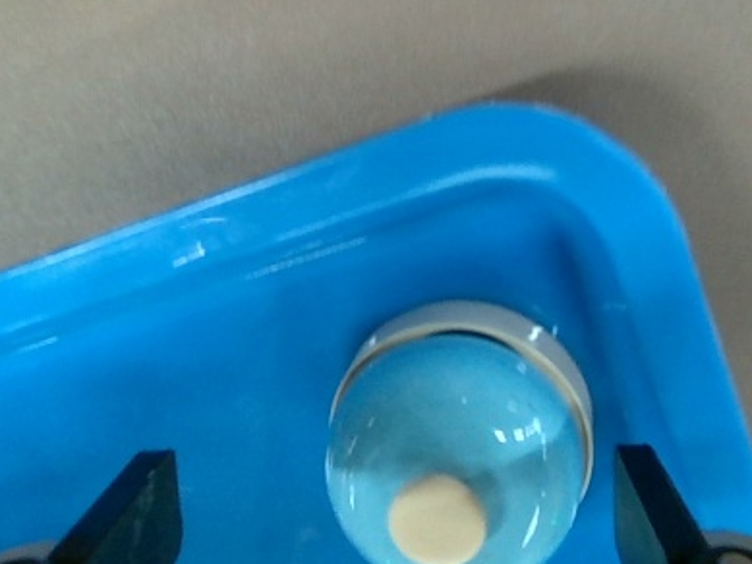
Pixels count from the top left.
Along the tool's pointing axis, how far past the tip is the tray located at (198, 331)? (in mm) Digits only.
37

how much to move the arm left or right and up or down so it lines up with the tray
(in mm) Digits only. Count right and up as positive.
[-54, +18]

